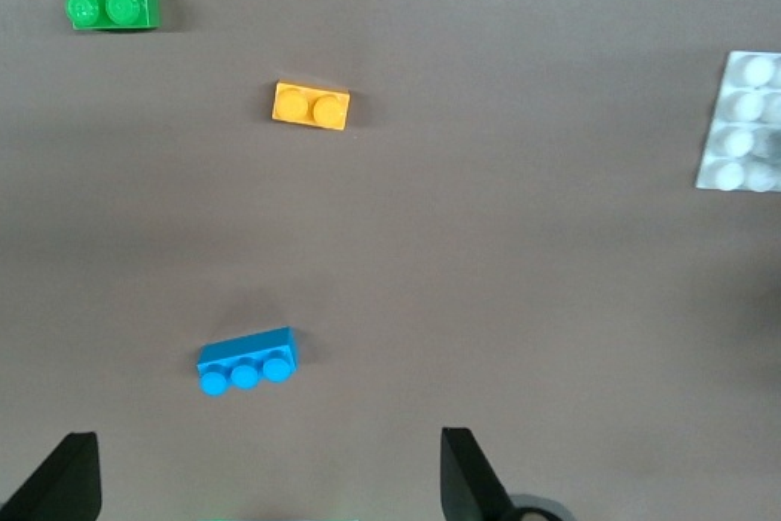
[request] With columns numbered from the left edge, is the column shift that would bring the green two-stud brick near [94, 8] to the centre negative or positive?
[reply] Positive
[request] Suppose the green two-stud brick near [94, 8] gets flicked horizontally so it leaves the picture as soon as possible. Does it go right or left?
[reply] Left
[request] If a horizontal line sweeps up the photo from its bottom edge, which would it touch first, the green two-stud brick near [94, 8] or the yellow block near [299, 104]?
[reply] The yellow block
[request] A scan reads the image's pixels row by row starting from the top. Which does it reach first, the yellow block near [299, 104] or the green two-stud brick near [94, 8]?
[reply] The green two-stud brick
